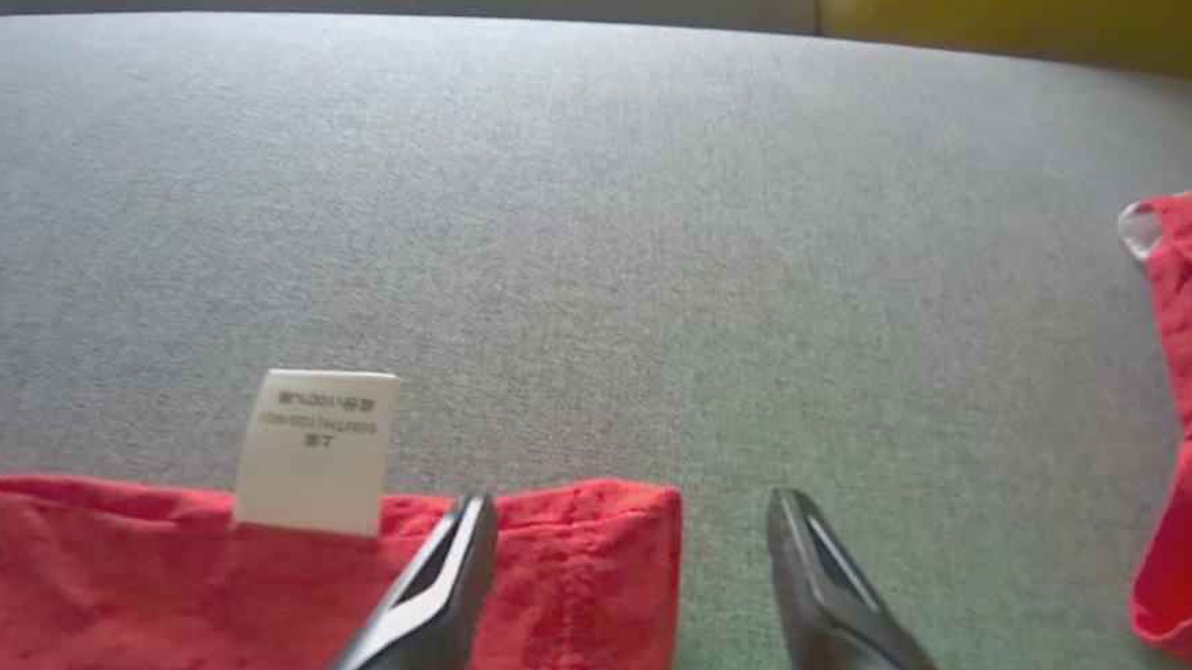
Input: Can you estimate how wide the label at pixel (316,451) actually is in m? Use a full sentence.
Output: Measured across, the label at pixel (316,451) comes to 0.028 m.
